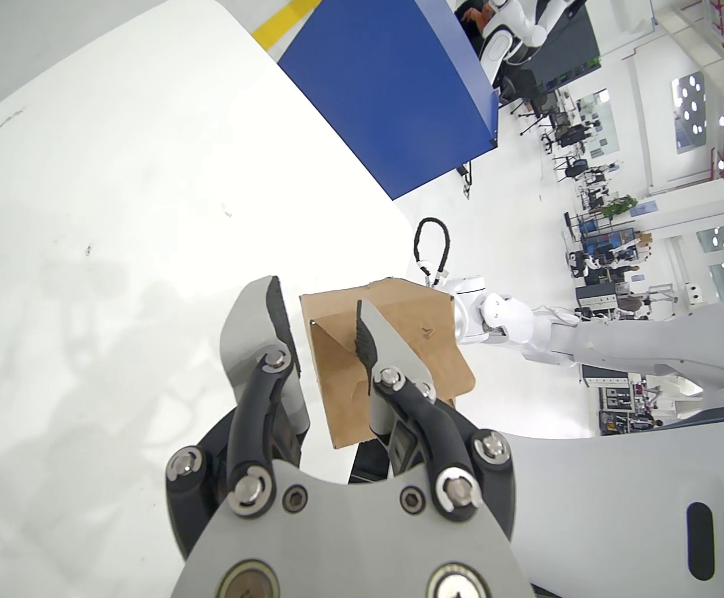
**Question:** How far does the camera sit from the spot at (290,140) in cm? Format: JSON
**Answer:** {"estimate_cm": 46.0}

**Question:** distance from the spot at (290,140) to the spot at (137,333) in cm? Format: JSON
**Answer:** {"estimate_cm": 37.3}

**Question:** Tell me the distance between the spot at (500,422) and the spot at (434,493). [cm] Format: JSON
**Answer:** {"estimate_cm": 315.5}

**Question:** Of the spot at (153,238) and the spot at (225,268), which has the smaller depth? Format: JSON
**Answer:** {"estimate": "spot at (153,238)"}

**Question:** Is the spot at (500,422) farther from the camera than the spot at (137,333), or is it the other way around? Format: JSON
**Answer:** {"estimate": "spot at (500,422)"}

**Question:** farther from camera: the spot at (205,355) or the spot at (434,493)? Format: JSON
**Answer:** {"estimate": "spot at (205,355)"}

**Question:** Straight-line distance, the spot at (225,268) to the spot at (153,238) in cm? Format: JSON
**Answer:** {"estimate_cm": 8.4}

